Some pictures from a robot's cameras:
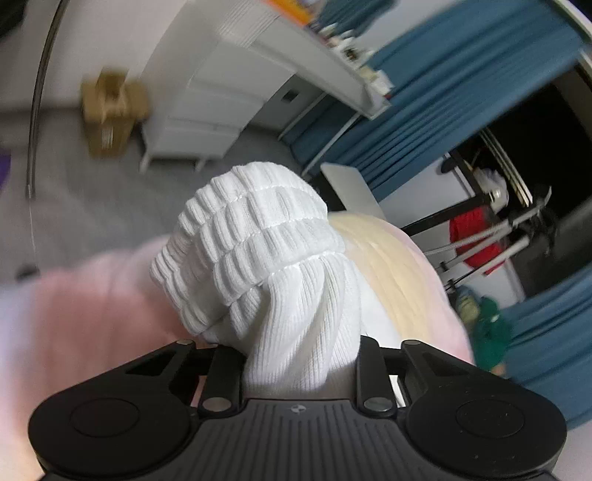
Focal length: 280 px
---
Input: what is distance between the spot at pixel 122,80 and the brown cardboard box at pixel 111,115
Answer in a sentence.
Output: The distance of the spot at pixel 122,80 from the brown cardboard box at pixel 111,115 is about 30.7 cm.
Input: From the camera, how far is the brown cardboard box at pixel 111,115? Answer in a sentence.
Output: In this image, the depth of the brown cardboard box at pixel 111,115 is roughly 70.8 cm.
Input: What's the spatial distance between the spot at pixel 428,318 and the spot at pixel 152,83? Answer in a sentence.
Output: Measured point to point, the spot at pixel 428,318 and the spot at pixel 152,83 are 115.0 cm apart.
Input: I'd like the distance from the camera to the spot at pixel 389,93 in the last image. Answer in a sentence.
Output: The spot at pixel 389,93 in the last image appears at a camera distance of 156.5 cm.
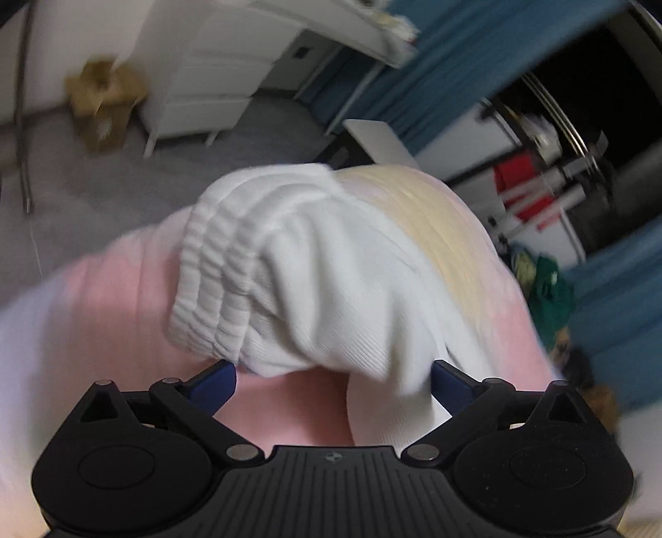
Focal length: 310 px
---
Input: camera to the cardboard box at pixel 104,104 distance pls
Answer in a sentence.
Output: The cardboard box at pixel 104,104 has a depth from the camera of 65.3 cm.
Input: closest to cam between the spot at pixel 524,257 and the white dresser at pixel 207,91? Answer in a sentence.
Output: Comparing the spot at pixel 524,257 with the white dresser at pixel 207,91, the nearer to the camera is the white dresser at pixel 207,91.
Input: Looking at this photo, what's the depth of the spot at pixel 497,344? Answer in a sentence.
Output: Along the camera's viewing axis, the spot at pixel 497,344 is 46.5 cm out.
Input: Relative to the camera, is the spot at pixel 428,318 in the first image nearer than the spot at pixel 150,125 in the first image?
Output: yes
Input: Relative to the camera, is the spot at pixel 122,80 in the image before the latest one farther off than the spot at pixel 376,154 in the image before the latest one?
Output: no
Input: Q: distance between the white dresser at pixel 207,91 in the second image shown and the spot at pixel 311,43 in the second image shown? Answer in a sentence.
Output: The actual distance between the white dresser at pixel 207,91 in the second image shown and the spot at pixel 311,43 in the second image shown is close to 101.4 cm.
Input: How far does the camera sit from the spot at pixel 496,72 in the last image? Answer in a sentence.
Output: The spot at pixel 496,72 in the last image is at a depth of 123.1 cm.
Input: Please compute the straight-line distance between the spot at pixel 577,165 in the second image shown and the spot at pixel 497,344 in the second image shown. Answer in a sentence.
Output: The spot at pixel 577,165 in the second image shown and the spot at pixel 497,344 in the second image shown sit about 101.0 cm from each other.
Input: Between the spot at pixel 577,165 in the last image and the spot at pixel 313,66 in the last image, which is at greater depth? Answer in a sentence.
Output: Looking at the spot at pixel 577,165 in the last image and the spot at pixel 313,66 in the last image, the one further back is the spot at pixel 313,66 in the last image.
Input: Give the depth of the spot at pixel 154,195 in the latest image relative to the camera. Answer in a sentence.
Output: The camera is separated from the spot at pixel 154,195 in the latest image by 90.8 cm.
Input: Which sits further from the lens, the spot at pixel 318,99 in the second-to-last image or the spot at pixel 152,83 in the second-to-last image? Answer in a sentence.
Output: Between the spot at pixel 152,83 in the second-to-last image and the spot at pixel 318,99 in the second-to-last image, the object deeper in the scene is the spot at pixel 318,99 in the second-to-last image.
